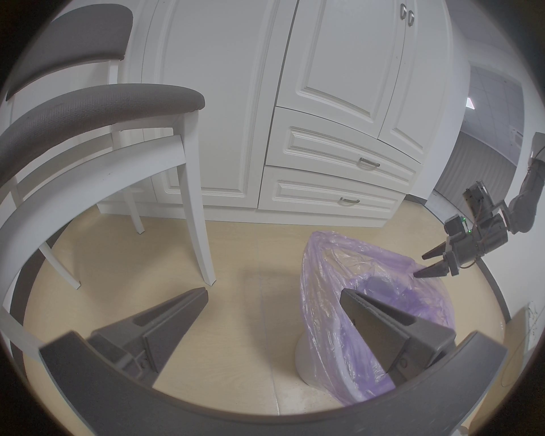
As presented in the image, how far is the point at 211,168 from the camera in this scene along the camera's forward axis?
0.45 meters

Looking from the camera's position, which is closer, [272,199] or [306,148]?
[306,148]

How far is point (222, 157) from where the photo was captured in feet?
1.41

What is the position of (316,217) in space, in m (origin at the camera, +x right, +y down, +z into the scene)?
(0.201, -0.006, 0.659)

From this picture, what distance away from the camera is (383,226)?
2.711ft

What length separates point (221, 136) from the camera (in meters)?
0.39

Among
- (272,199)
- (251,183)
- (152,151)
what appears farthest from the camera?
(272,199)

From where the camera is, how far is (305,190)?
55.2 centimetres

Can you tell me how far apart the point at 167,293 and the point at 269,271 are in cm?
31.8

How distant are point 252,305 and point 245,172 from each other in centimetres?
40.8

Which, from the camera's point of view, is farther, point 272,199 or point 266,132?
point 272,199

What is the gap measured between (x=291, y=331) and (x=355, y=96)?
0.72 metres

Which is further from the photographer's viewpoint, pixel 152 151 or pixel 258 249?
pixel 258 249

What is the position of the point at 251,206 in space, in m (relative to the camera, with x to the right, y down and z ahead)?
(-0.082, -0.048, 0.565)

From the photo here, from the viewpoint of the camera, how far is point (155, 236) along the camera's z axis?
0.47m

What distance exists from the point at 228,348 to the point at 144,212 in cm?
61.2

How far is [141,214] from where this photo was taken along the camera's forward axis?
0.52 meters

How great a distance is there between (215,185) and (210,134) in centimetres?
17.4

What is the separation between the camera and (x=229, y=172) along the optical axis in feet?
1.53

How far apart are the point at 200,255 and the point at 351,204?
2.086 feet

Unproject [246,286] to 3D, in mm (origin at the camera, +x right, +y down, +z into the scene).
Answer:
(-77, 202, 410)

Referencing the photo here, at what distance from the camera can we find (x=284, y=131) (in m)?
0.40

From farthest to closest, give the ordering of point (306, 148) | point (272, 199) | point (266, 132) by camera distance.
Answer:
1. point (272, 199)
2. point (306, 148)
3. point (266, 132)
